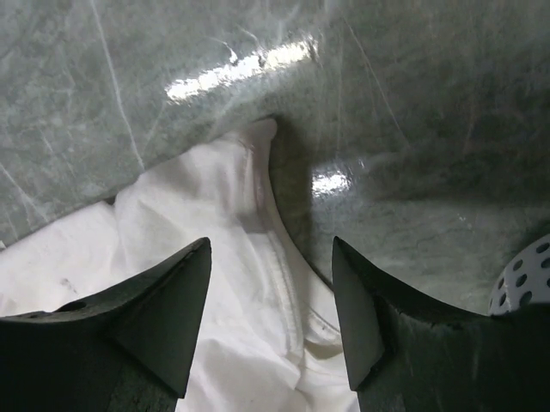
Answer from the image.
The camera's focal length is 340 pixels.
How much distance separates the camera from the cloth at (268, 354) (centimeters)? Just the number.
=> 22.4
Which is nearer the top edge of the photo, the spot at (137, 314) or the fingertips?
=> the fingertips
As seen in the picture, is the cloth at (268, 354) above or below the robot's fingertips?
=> below
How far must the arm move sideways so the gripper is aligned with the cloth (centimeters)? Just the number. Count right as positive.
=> -0.3
